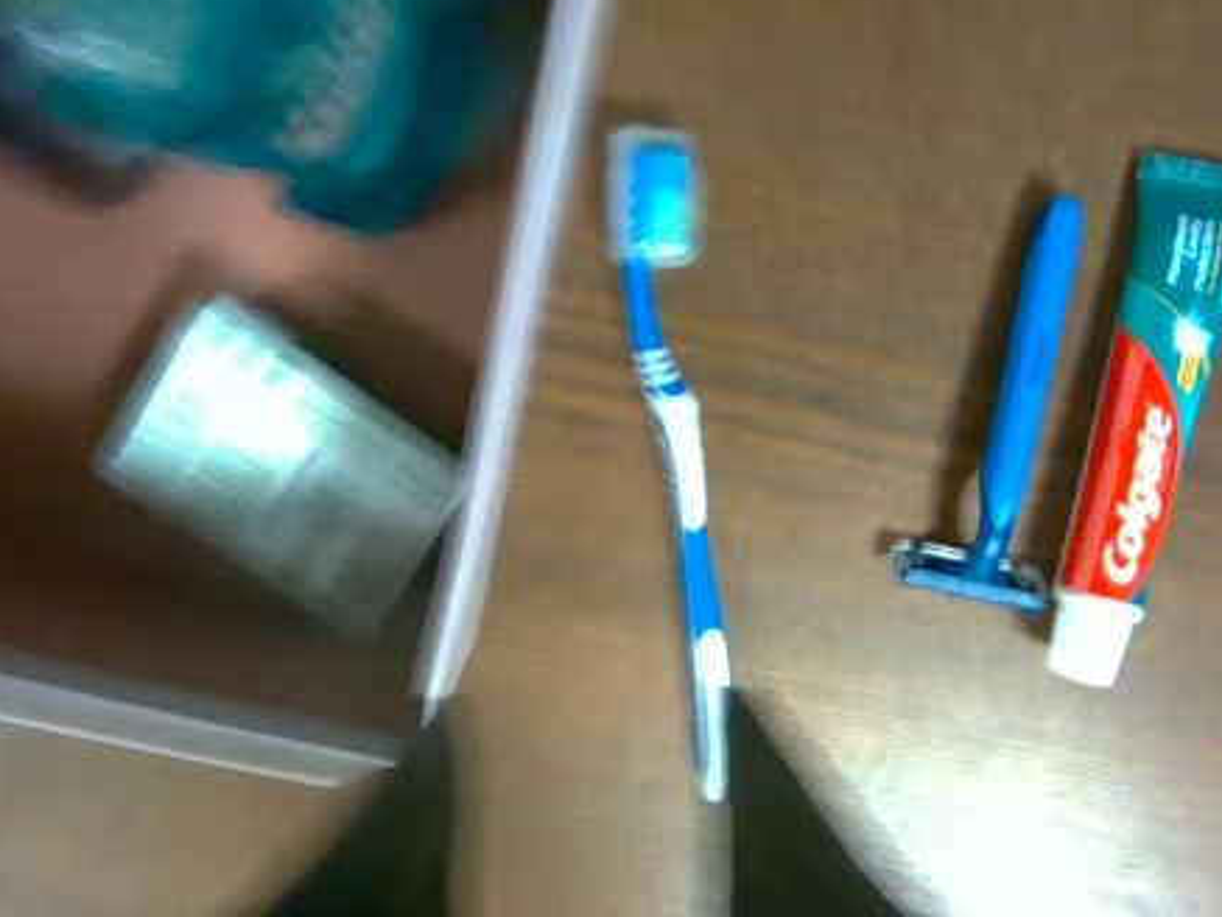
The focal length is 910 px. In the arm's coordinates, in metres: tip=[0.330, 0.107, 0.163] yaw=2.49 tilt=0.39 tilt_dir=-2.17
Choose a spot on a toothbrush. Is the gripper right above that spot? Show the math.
Toothbrush: at (658, 208)
Spot straight below the gripper: (581, 505)
Offset right in the picture: about 0.022 m
Offset up in the picture: about 0.086 m
Picture right, in the arm's axes = (cos(yaw), sin(yaw)) = (cos(2.49), sin(2.49)) = (-0.795, 0.606)
Picture up, in the arm's axes = (-sin(yaw), cos(yaw)) = (-0.606, -0.795)
Move = offset right * picture right + offset up * picture up = 0.022 * (-0.795, 0.606) + 0.086 * (-0.606, -0.795) = (-0.070, -0.055) m
New position = tip + move = (0.330, 0.107) + (-0.070, -0.055) = (0.260, 0.052) m
Distance to move = sqrt((-0.070)^2 + (-0.055)^2) = 0.089 m
Lined up (within 0.02 m)? 0.089 >= 0.02, so no
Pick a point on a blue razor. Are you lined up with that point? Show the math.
Blue razor: at (974, 571)
Spot straight below the gripper: (581, 505)
Offset right in the picture: about 0.111 m
Offset up in the picture: about -0.017 m
Picture right, in the arm's axes = (cos(yaw), sin(yaw)) = (cos(2.49), sin(2.49)) = (-0.795, 0.606)
Picture up, in the arm's axes = (-sin(yaw), cos(yaw)) = (-0.606, -0.795)
Move = offset right * picture right + offset up * picture up = 0.111 * (-0.795, 0.606) + (-0.017) * (-0.606, -0.795) = (-0.078, 0.081) m
New position = tip + move = (0.330, 0.107) + (-0.078, 0.081) = (0.252, 0.188) m
Distance to move = sqrt((-0.078)^2 + 0.081^2) = 0.112 m
Lined up (within 0.02 m)? 0.112 >= 0.02, so no
